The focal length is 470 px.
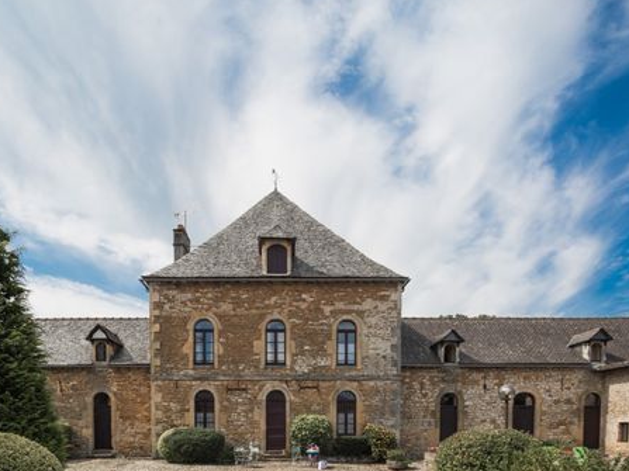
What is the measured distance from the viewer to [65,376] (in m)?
20.9

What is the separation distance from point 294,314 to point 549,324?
46.6 ft

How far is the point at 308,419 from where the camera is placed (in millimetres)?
19449

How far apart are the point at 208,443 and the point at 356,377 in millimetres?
6637

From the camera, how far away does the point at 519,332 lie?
82.7 feet

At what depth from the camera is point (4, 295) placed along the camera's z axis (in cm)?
1224

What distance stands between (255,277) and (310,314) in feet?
9.40

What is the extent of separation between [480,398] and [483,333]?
3555mm

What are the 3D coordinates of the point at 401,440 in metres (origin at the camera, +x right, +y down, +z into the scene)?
(3.82, 9.21, 21.63)

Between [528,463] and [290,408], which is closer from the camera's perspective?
[528,463]

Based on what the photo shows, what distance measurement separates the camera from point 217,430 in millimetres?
19160

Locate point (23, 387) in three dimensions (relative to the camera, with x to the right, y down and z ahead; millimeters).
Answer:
(-7657, 4016, 11823)

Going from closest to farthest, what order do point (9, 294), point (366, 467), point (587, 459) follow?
point (587, 459)
point (9, 294)
point (366, 467)

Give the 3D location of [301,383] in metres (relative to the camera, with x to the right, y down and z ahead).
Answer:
(-0.59, 6.33, 20.23)

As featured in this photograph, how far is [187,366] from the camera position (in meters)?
20.0

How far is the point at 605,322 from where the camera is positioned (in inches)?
1048

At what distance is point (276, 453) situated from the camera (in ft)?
65.3

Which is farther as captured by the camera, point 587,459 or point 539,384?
point 539,384

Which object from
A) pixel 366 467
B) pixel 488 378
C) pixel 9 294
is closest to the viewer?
pixel 9 294

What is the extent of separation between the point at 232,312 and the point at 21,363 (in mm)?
9415

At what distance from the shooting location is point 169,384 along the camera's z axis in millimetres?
19864

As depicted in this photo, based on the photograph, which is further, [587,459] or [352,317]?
[352,317]

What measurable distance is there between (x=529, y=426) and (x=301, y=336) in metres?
11.5
